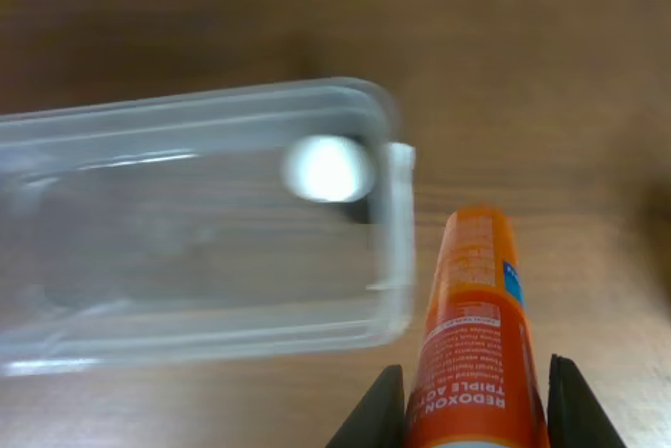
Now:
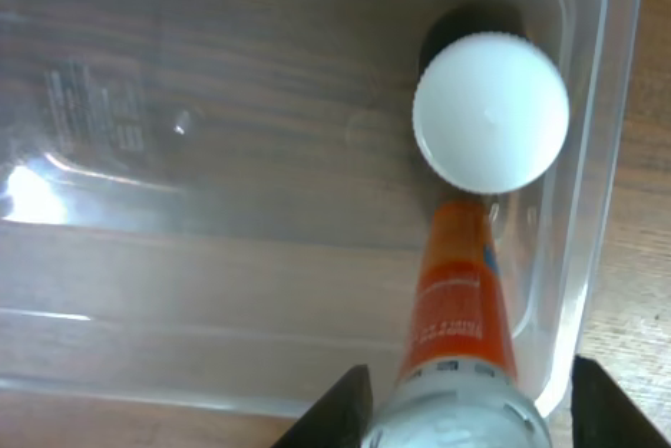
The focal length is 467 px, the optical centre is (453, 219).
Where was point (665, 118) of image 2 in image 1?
[492, 183]
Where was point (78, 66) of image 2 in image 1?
[147, 211]
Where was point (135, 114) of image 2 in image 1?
[178, 234]
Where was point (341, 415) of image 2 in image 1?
on the gripper
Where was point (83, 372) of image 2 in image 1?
[131, 432]
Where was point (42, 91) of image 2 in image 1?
[125, 229]
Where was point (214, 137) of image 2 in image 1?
[226, 240]
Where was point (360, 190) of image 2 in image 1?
[317, 259]
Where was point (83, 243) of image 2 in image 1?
[140, 326]
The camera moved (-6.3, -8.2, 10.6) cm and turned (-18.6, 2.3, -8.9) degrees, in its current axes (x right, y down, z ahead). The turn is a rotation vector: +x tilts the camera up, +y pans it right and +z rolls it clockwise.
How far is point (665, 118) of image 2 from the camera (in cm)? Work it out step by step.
In image 1: (492, 183)
Lens distortion: small
Without the rotation = (492, 183) rotated by (18.6, -2.3, 8.9) degrees = (493, 27)
Shift in x = 493 − 665 = -172 px
Pixels from centre = 493 − 453 = 40 px
Depth = (focal length × move right − pixels from centre × move ahead) / shift = (467 × (-6.3) − 40 × 10.6) / (-172) = (-2942.1 − 424) / (-172) = -3366.1 / (-172) = 19.6 cm
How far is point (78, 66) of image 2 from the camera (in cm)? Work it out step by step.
In image 1: (147, 211)
Lens distortion: small
Without the rotation = (147, 211) rotated by (18.6, -2.3, 8.9) degrees = (111, -5)
Shift in y = -5 − 66 = -71 px
Pixels from centre = -5 − 219 = -224 px
Depth = (focal length × move down − pixels from centre × move ahead) / shift = (467 × (-8.2) − (-224) × 10.6) / (-71) = (-3829.4 − (-2374.4)) / (-71) = -1455 / (-71) = 20.5 cm
